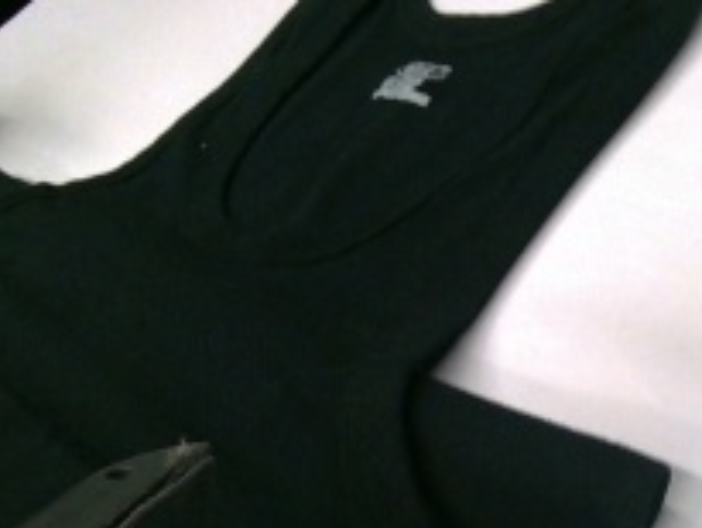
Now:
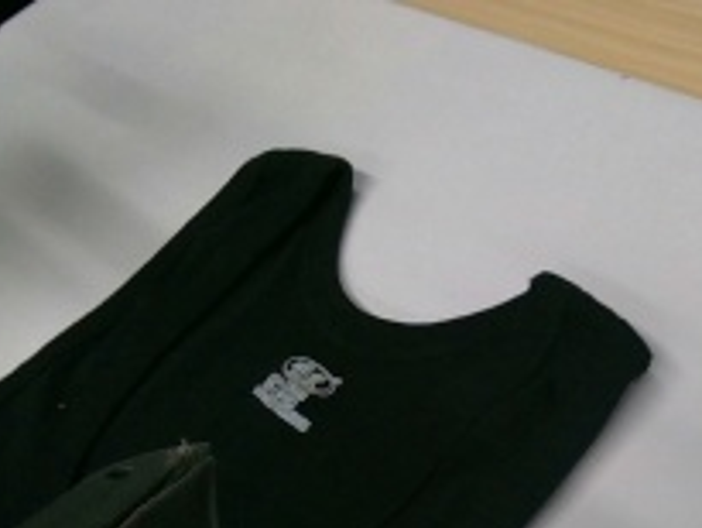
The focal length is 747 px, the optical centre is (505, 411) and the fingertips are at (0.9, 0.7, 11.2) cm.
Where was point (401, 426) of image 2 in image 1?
[511, 77]
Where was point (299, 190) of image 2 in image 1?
out of view
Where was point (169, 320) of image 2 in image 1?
[288, 73]
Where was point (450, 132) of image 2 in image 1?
out of view
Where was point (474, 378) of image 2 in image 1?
[570, 30]
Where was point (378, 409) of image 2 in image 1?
[486, 74]
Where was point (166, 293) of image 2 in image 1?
[281, 58]
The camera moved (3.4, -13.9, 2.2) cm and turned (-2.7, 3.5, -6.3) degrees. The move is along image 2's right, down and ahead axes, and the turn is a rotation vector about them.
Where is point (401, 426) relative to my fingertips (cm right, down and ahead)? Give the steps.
Same point in image 1: (511, 77)
Lens distortion: small
Corrected for the turn = (511, 77) rotated by (2.7, -3.5, 6.3) degrees = (504, 34)
Disparity in y = 34 - 426 = -392 px
Pixels from centre = 34 - 411 = -377 px
Depth = (focal length * move down - pixels from centre * move ahead) / disparity = (747 * (-13.9) - (-377) * 2.2) / (-392) = (-10383.3 - (-829.4)) / (-392) = -9553.9 / (-392) = 24.4 cm
Right of the camera = (x - centre x) * depth / focal length = (401 - 505) * 24.4 / 747 = -3.4 cm
Down from the camera = (y - centre y) * depth / focal length = (426 - 411) * 24.4 / 747 = 0.5 cm
From the fingertips = (right, down, depth) - fingertips = (-3.4, 0.5, 24.4) - (0.9, 0.7, 11.2) = (-4.3, -0.2, 13.2) cm
Between the fingers? no
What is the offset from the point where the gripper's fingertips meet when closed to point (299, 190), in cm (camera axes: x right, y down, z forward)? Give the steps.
Same point in image 1: out of view, so can't triangulate
Depth by eye ≈ 31.2 cm
Right of the camera = (x - centre x) * depth / focal length = (299 - 505) * 31.2 / 747 = -8.6 cm
Down from the camera = (y - centre y) * depth / focal length = (190 - 411) * 31.2 / 747 = -9.2 cm
From the fingertips = (right, down, depth) - fingertips = (-8.6, -9.2, 31.2) - (0.9, 0.7, 11.2) = (-9.5, -9.9, 20.0) cm
Between the fingers? no
